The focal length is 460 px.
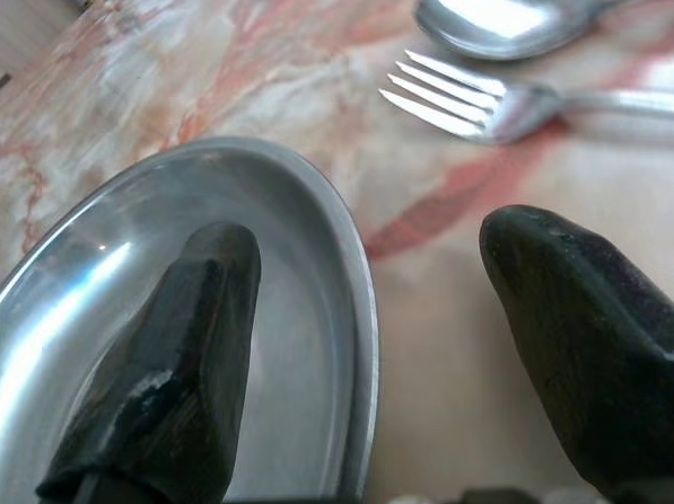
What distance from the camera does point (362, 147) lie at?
6.52 inches

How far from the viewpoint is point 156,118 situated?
287mm

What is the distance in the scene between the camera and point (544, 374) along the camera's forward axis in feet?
0.26

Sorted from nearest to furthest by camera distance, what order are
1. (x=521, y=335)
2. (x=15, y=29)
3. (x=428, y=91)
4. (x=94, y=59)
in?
(x=521, y=335)
(x=428, y=91)
(x=94, y=59)
(x=15, y=29)

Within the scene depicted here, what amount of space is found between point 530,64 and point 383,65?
2.39 inches

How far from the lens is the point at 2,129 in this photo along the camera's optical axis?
21.48 inches

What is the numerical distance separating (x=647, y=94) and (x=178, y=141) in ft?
0.70

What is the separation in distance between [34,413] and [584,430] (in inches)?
7.25

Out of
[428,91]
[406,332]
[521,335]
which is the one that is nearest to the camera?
[521,335]

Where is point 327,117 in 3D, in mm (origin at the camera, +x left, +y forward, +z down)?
(4, 188, -55)

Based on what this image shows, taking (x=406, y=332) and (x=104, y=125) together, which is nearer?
(x=406, y=332)

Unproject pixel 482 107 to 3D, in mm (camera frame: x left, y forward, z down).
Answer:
(-45, 143, -45)

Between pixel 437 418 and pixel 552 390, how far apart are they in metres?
0.03

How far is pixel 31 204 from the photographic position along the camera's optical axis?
0.32 metres

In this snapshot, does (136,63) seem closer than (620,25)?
No

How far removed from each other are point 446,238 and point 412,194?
0.071 feet

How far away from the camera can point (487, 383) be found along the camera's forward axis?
93 millimetres

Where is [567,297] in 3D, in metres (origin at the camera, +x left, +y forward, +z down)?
(-0.035, 0.070, 0.007)

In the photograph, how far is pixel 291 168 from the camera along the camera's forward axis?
13.1 cm

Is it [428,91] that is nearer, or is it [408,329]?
[408,329]

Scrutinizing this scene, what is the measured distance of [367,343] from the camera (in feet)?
0.29

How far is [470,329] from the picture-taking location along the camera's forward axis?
0.344ft

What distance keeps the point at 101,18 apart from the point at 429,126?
2.048ft
